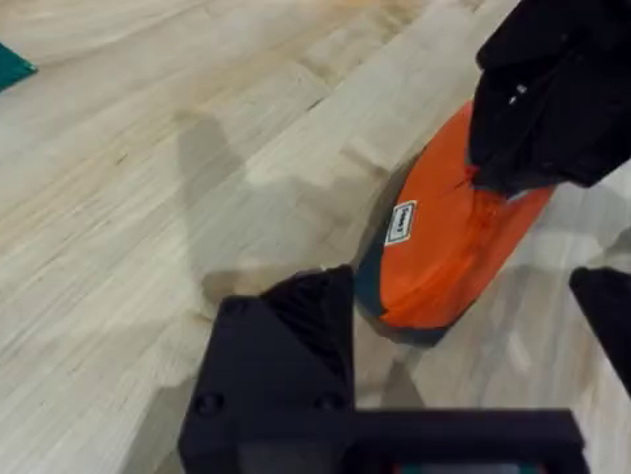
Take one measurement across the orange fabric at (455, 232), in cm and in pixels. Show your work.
Real span ≈ 8.8 cm
Endpoints: (401, 193), (500, 265)
Span in pixels = √((500 − 401)² + (265 − 193)²) = 122 px
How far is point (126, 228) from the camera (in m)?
0.297
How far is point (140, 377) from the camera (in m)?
0.258
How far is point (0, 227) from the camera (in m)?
0.266
